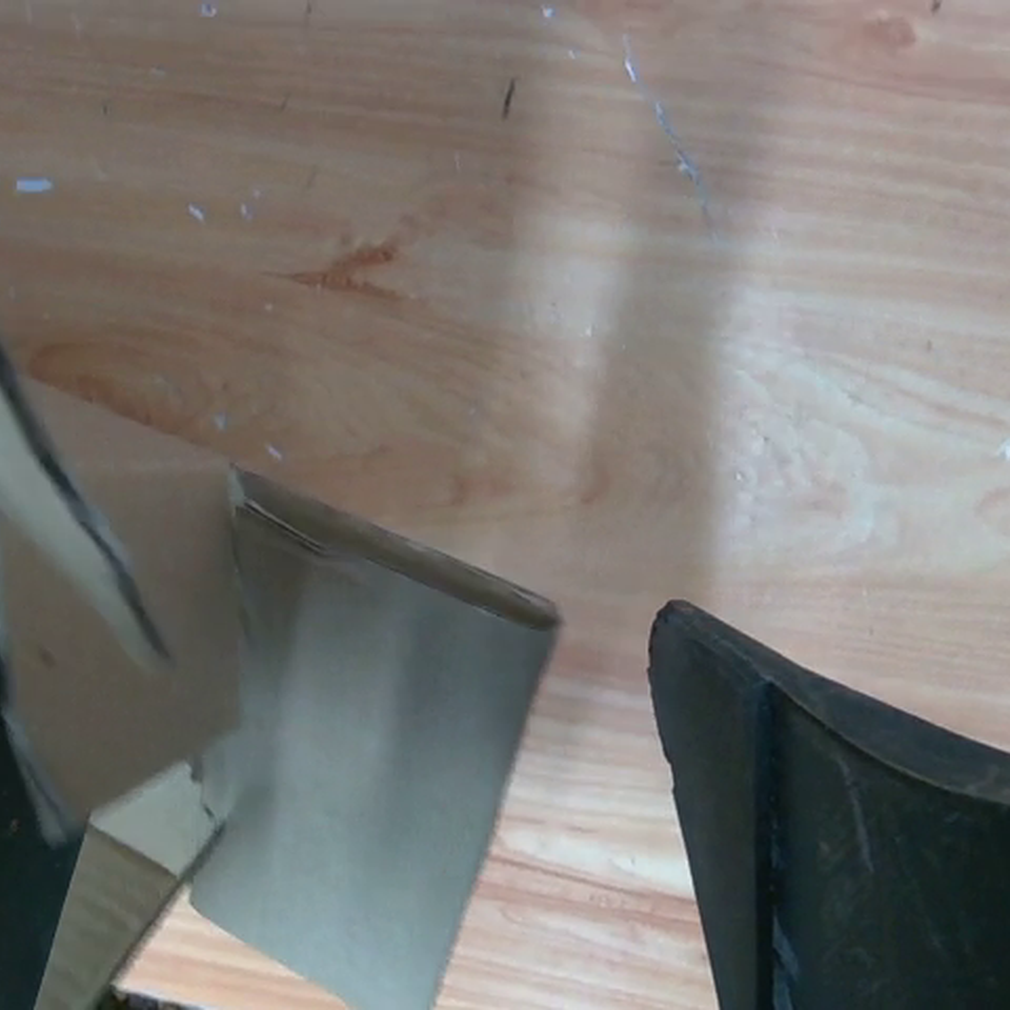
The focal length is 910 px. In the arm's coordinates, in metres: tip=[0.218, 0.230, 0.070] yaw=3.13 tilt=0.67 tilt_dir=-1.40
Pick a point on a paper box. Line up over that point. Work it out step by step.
Paper box: pixel (276, 668)
Spot straight below the gripper: (384, 608)
Error right in the picture: about -0.013 m
Error up in the picture: about -0.003 m
Picture right, in the arm's axes = (cos(yaw), sin(yaw)) = (cos(3.13), sin(3.13)) = (-1.000, 0.012)
Picture up, in the arm's axes = (-sin(yaw), cos(yaw)) = (-0.012, -1.000)
Move = error right * picture right + error up * picture up = -0.013 * (-1.000, 0.012) + (-0.003) * (-0.012, -1.000) = (0.013, 0.003) m
Target = tip + move = (0.218, 0.230) + (0.013, 0.003) = (0.231, 0.233) m
Length of the move = sqrt(0.013^2 + 0.003^2) = 0.013 m
Lined up already (within 0.02 m)? 0.013 < 0.02, so yes
